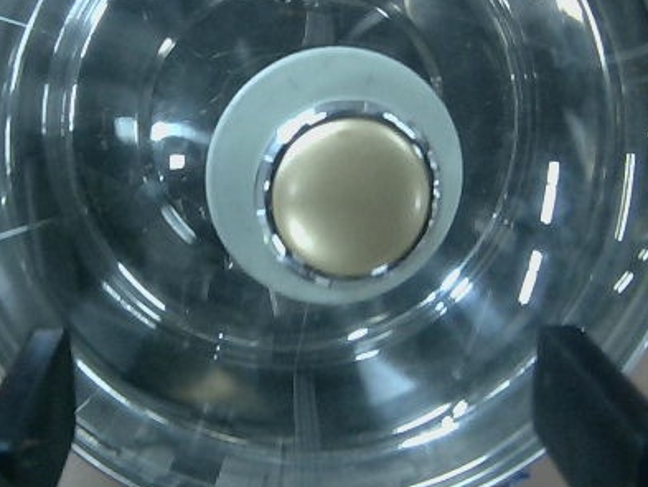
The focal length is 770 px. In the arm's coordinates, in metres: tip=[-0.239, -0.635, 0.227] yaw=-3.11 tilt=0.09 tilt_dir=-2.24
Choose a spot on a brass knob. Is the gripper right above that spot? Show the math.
Brass knob: pixel (352, 189)
Where the gripper would land: (283, 285)
Gap right in the image ≈ 0.015 m
Gap up in the image ≈ 0.029 m
Image right, in the arm's axes = (cos(yaw), sin(yaw)) = (cos(-3.11), sin(-3.11)) = (-1.000, -0.032)
Image up, in the arm's axes = (-sin(yaw), cos(yaw)) = (0.032, -1.000)
Move = gap right * image right + gap up * image up = 0.015 * (-1.000, -0.032) + 0.029 * (0.032, -1.000) = (-0.014, -0.029) m
New position = tip + move = (-0.239, -0.635) + (-0.014, -0.029) = (-0.253, -0.664) m
Distance to move = sqrt((-0.014)^2 + (-0.029)^2) = 0.032 m
Lined up (within 0.02 m)? 0.032 >= 0.02, so no
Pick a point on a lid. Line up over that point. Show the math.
Lid: pixel (319, 103)
Where the gripper would land: (283, 285)
Gap right in the image ≈ 0.009 m
Gap up in the image ≈ 0.049 m
Image right, in the arm's axes = (cos(yaw), sin(yaw)) = (cos(-3.11), sin(-3.11)) = (-1.000, -0.032)
Image up, in the arm's axes = (-sin(yaw), cos(yaw)) = (0.032, -1.000)
Move = gap right * image right + gap up * image up = 0.009 * (-1.000, -0.032) + 0.049 * (0.032, -1.000) = (-0.007, -0.049) m
New position = tip + move = (-0.239, -0.635) + (-0.007, -0.049) = (-0.246, -0.684) m
Distance to move = sqrt((-0.007)^2 + (-0.049)^2) = 0.049 m
Lined up before moving (within 0.02 m)? 0.049 >= 0.02, so no
